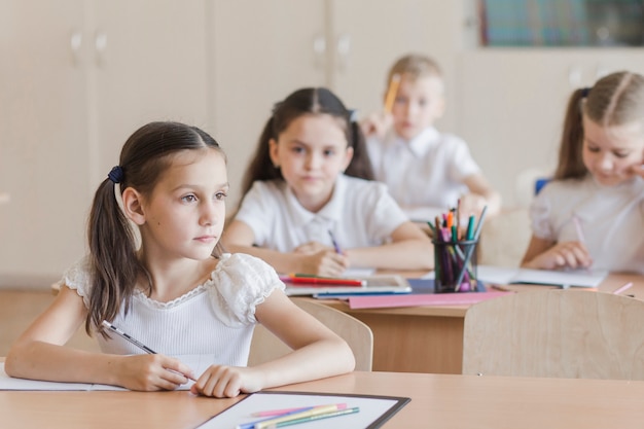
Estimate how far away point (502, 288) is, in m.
3.495
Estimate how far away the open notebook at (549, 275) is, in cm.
370.0
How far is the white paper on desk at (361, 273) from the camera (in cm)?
386.4
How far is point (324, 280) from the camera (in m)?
3.578
